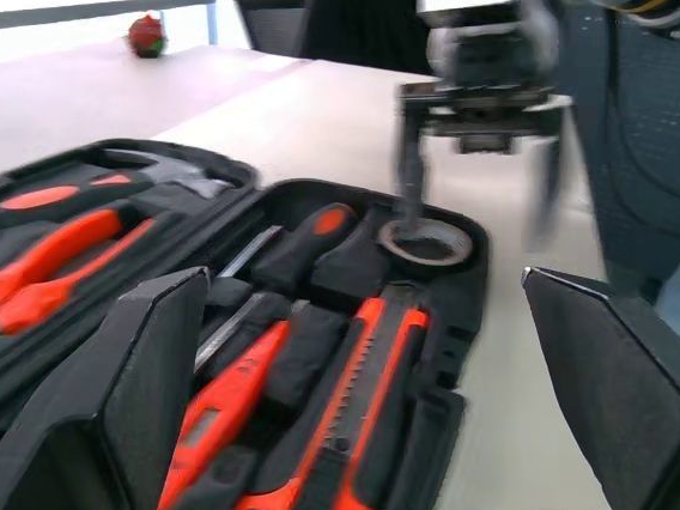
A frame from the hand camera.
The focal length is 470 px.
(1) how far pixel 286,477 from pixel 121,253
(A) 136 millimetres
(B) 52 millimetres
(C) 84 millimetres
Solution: A
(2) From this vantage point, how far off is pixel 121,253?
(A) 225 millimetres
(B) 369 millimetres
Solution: A
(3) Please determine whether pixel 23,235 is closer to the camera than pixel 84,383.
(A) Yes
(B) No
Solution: B
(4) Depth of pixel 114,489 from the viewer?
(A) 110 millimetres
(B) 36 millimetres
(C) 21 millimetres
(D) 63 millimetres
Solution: D
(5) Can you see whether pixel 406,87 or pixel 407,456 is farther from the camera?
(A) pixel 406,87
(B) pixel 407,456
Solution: A
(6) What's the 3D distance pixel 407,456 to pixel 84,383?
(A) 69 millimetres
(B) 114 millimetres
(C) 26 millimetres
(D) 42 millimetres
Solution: B
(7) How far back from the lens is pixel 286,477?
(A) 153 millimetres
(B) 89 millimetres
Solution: A
